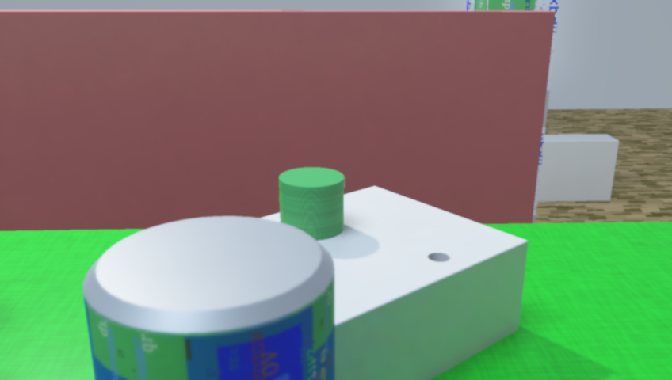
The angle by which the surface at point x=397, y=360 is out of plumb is 0°.
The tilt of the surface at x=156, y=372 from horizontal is 90°.
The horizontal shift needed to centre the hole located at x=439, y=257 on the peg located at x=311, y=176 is 0.075 m.
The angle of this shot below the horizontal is 19°.
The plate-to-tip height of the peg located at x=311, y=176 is 0.030 m.
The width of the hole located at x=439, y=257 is 0.012 m.
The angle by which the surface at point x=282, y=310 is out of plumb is 44°.
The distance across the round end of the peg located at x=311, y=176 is 0.035 m.
